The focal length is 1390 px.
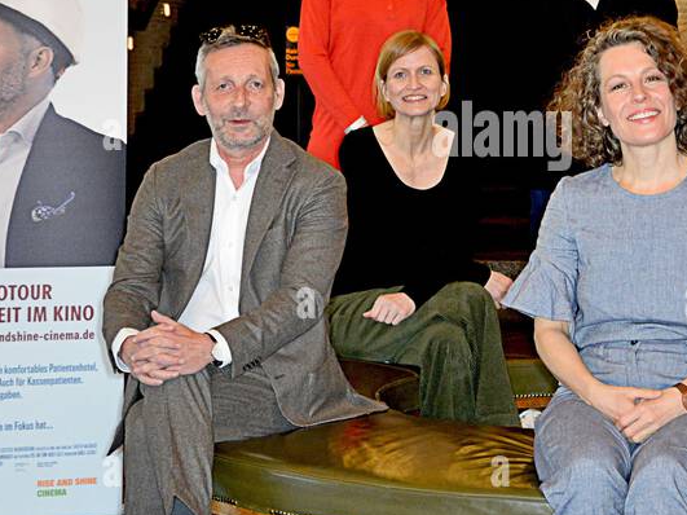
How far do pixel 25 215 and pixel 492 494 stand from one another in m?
1.76

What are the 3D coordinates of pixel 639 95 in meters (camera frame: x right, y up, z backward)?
(0.67, 0.37, -3.07)

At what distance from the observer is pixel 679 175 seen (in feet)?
10.2

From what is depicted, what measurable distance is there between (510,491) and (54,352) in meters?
1.69

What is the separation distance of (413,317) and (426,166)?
20.5 inches

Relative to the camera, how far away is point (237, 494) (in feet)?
10.9

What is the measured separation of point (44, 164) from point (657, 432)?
2018mm

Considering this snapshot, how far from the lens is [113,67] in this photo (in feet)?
13.5

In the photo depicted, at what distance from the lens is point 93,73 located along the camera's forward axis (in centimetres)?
411

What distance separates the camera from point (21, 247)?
160 inches

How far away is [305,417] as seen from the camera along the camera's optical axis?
3515 mm

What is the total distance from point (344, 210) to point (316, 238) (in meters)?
0.11

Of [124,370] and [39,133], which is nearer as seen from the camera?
[124,370]

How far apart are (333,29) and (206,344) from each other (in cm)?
208

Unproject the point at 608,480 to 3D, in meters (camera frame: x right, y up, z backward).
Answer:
(0.53, -0.45, -2.77)

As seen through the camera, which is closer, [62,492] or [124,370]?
[124,370]

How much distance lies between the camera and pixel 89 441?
423cm

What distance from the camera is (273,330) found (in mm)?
3406

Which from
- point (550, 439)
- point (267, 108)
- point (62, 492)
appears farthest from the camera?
point (62, 492)

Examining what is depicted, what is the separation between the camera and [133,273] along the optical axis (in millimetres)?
3532

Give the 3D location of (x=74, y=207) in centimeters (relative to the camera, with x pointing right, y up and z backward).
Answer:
(-77, 15, -411)

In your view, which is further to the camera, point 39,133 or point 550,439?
point 39,133

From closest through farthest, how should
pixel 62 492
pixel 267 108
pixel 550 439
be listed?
1. pixel 550 439
2. pixel 267 108
3. pixel 62 492
